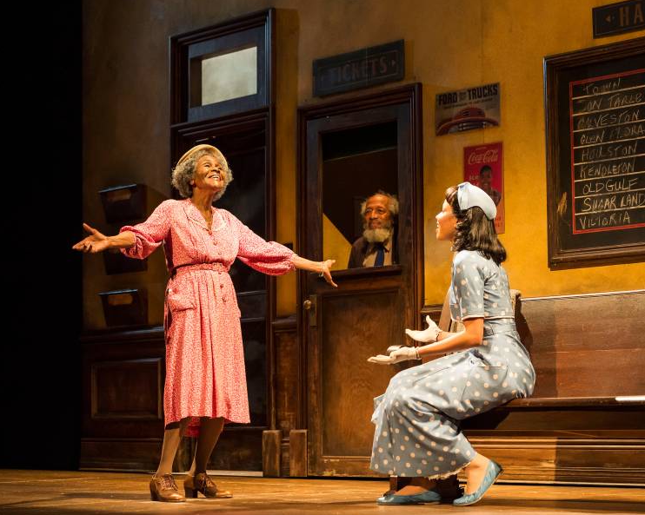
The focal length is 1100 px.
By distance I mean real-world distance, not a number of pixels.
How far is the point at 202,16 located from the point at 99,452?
3047mm

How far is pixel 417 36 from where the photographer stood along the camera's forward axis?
628cm

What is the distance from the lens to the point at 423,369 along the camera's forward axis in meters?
4.23

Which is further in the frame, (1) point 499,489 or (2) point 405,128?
(2) point 405,128

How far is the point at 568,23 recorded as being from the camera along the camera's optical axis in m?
5.70

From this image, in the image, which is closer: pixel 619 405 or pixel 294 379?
pixel 619 405

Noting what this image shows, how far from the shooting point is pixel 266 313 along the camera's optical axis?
6.86 m

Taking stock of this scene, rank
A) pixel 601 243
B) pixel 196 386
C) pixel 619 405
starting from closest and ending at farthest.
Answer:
pixel 619 405
pixel 196 386
pixel 601 243

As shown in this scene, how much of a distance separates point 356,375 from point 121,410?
77.8 inches

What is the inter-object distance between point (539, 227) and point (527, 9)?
3.85 feet

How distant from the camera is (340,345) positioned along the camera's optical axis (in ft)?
21.1

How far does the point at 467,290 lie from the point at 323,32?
2.98 m

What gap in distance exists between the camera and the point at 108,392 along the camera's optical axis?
24.8 feet

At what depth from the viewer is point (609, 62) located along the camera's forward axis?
5.55 metres

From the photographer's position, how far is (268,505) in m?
4.23

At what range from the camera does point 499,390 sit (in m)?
4.14

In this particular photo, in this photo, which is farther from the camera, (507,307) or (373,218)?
(373,218)

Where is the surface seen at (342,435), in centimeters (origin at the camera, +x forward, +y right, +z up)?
(633, 11, -102)

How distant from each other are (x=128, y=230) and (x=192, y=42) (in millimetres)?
3026

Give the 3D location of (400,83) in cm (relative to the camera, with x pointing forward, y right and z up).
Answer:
(632, 45, 100)

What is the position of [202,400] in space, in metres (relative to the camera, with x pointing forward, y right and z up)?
(4.59, -0.50, -0.60)

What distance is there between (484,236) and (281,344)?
105 inches

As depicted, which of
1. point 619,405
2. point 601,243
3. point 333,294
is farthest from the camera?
point 333,294
